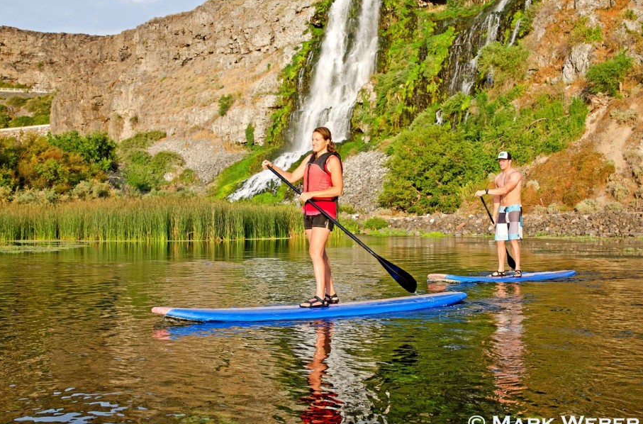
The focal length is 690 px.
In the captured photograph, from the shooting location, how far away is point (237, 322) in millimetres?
7688

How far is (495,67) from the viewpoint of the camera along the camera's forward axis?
1461 inches

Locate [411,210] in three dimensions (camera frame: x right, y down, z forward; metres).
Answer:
(4.48, -0.09, 34.46)

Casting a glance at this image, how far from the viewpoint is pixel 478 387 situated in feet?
16.3

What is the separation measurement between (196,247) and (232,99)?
155ft

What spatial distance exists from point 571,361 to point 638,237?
19465mm

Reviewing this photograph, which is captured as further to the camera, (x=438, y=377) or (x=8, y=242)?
(x=8, y=242)

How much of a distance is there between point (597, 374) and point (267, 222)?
2099 centimetres

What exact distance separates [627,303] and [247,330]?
5122mm

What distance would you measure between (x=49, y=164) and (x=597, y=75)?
88.7ft

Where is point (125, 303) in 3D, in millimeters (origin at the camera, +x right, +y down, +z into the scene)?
(-2627, 1228, 9215)

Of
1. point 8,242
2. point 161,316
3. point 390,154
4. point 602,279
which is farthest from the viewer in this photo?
point 390,154

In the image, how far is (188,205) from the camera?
23792 mm

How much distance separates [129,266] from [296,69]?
4532cm

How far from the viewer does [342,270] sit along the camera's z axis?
14.0 meters

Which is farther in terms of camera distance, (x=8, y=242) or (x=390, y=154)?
(x=390, y=154)

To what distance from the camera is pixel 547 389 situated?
16.1ft

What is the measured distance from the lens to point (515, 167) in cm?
3218

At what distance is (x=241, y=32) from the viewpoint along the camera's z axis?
71412 mm

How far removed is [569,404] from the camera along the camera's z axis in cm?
457

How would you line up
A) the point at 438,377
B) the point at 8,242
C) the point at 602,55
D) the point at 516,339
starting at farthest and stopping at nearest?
the point at 602,55
the point at 8,242
the point at 516,339
the point at 438,377

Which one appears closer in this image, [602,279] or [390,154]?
[602,279]

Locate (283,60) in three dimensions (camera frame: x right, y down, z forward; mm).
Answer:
(-3571, -14102, 64451)
